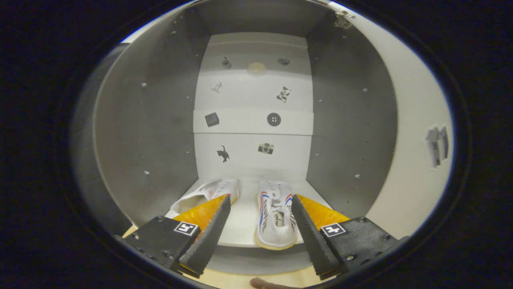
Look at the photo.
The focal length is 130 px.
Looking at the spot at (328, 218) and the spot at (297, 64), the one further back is the spot at (297, 64).
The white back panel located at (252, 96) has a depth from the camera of 0.345 metres.
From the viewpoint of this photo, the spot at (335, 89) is 0.228 metres away.
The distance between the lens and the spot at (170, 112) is 0.229 metres.
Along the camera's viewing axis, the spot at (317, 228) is 0.072 metres out.
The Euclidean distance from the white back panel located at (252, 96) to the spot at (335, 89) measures 0.224 metres.
